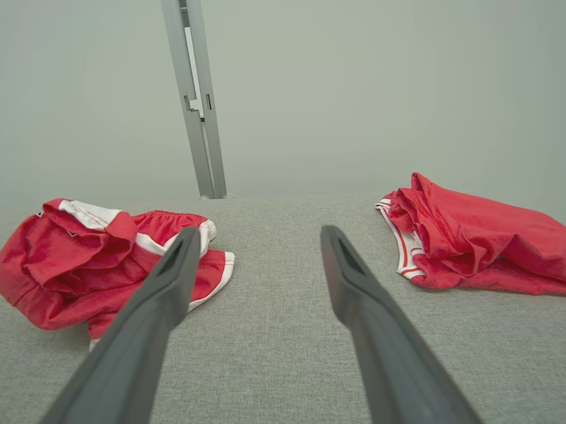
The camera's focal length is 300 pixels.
Estimate the true distance between the garment located at column 89, row 268 and the spot at pixel column 63, row 52. A rough figure will do.
roughly 700 millimetres
How far is the garment located at column 89, row 268 from where the picture was taken? A rough figure will do.
roughly 225 millimetres
Is it the spot at pixel column 490, row 358 or the spot at pixel column 261, row 90 that's closer to the camera?
the spot at pixel column 490, row 358
what is distance of the spot at pixel column 284, row 146 to the camera
A rough figure will do.
roughly 765 millimetres
Now determine: the spot at pixel column 292, row 332 or the spot at pixel column 284, row 8, which is farther from the camera?
the spot at pixel column 284, row 8
At what distance from the camera does the spot at pixel column 443, row 73 appear? A rough figure will do.
roughly 690 millimetres
